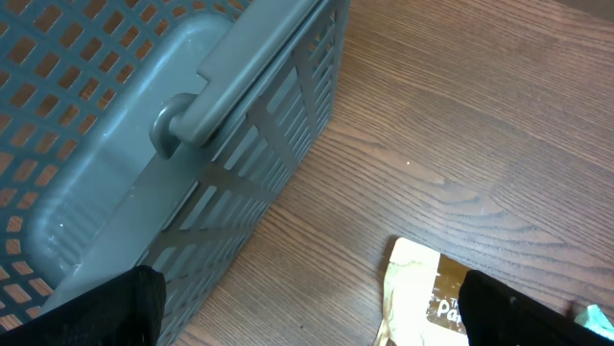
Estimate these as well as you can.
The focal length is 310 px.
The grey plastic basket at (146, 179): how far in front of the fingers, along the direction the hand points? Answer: 1.3 inches
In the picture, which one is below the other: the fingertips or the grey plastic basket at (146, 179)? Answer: the fingertips
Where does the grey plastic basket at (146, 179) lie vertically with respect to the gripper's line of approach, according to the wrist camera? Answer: 0.7 inches up
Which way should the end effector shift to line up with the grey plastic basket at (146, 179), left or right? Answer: left
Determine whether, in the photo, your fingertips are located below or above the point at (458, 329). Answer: above
